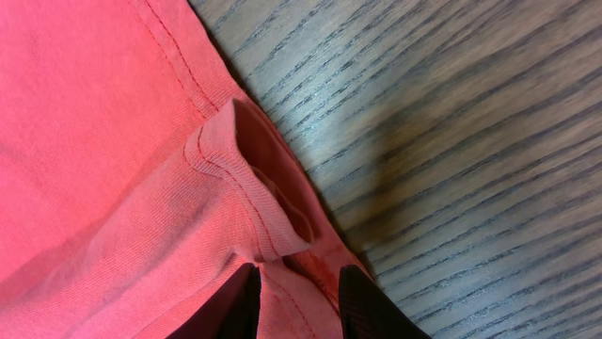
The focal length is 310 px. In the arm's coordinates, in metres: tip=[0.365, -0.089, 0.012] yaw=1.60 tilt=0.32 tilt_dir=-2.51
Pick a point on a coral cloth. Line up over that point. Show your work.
Coral cloth: pixel (157, 196)
Going straight down, the gripper lands at: (305, 259)
Error right in the picture ≈ -0.048 m
Error up in the picture ≈ 0.023 m
Picture right, in the arm's axes = (cos(yaw), sin(yaw)) = (cos(1.60), sin(1.60)) = (-0.029, 1.000)
Picture up, in the arm's axes = (-sin(yaw), cos(yaw)) = (-1.000, -0.029)
Move = error right * picture right + error up * picture up = -0.048 * (-0.029, 1.000) + 0.023 * (-1.000, -0.029) = (-0.022, -0.049) m
Goal = tip + move = (0.365, -0.089) + (-0.022, -0.049) = (0.343, -0.138) m
Length of the move = sqrt((-0.022)^2 + (-0.049)^2) = 0.054 m
Lined up already (within 0.02 m)? 0.054 >= 0.02, so no
